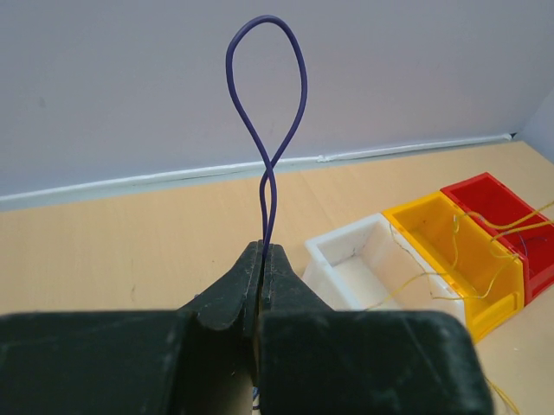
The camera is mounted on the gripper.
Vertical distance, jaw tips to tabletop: 25.4 centimetres
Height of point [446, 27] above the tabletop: 23.2 centimetres
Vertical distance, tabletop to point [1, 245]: 0.0 centimetres
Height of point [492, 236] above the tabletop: 7.8 centimetres
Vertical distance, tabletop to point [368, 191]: 0.0 centimetres
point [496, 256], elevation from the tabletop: 6.5 centimetres
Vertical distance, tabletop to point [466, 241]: 5.0 centimetres
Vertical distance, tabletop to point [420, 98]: 10.8 centimetres
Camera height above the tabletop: 37.5 centimetres
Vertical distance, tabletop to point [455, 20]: 24.1 centimetres
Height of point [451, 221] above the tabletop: 5.6 centimetres
